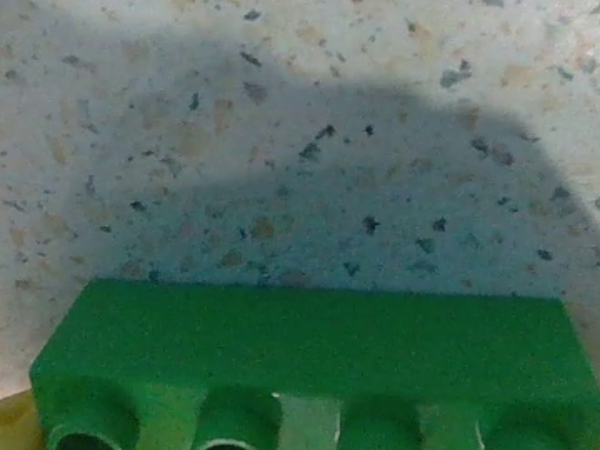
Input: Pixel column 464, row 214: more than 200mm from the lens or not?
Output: no
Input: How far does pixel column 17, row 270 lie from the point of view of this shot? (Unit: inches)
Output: 3.6
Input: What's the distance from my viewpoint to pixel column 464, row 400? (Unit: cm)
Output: 7.0
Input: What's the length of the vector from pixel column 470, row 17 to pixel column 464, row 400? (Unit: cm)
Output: 4.1
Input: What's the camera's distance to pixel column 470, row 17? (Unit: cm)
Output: 6.9
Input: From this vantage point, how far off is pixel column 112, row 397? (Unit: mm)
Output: 74
